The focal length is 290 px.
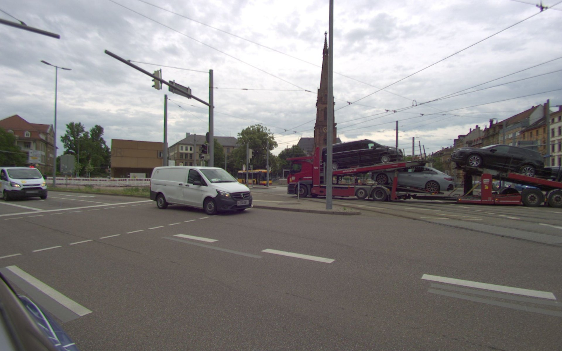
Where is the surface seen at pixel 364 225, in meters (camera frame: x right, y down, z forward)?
(2.65, 1.49, 8.83)

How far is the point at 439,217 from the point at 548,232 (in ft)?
9.80

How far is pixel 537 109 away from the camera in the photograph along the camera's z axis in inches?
3137

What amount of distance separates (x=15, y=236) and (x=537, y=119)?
352ft

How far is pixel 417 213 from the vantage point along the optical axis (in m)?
11.5

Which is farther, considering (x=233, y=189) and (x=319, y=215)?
(x=233, y=189)

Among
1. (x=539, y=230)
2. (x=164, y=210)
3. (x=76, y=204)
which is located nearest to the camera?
(x=539, y=230)

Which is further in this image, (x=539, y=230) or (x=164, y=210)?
(x=164, y=210)

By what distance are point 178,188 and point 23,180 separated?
39.9ft

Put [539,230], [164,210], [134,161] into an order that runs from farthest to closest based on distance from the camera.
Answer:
[134,161]
[164,210]
[539,230]

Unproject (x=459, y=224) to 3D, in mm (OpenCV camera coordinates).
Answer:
(5398, 1438, 8610)

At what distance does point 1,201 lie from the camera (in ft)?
55.9

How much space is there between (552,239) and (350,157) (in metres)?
13.0

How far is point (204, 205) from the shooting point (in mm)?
11246

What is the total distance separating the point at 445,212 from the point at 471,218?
213 centimetres

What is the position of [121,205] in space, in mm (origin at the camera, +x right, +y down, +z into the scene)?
(-7755, 1528, 14626)

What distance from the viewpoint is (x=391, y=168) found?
17.8 m

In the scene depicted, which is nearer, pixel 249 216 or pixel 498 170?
pixel 249 216

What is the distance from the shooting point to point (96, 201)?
17133 millimetres

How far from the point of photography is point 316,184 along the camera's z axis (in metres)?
20.6

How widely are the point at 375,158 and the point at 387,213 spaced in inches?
288

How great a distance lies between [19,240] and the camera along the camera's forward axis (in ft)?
22.5

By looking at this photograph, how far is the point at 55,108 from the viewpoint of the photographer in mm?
29161
